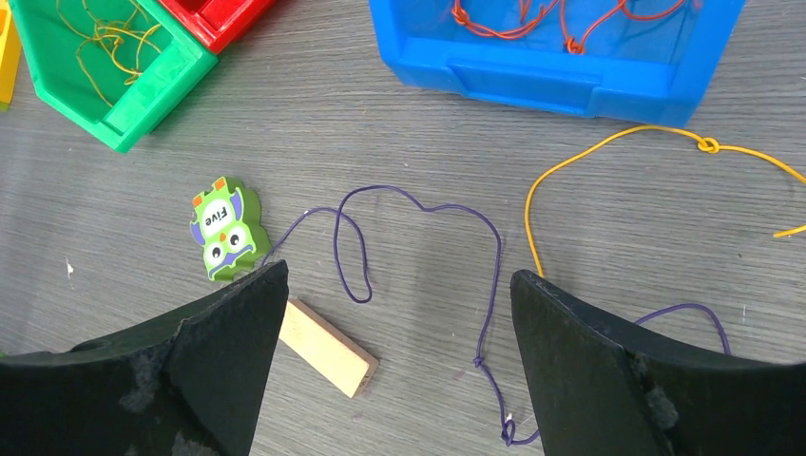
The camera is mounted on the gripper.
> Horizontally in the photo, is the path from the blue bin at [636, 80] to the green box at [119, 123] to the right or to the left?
left
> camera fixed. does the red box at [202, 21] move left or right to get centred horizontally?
right
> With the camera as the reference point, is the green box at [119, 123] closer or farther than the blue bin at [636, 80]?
farther
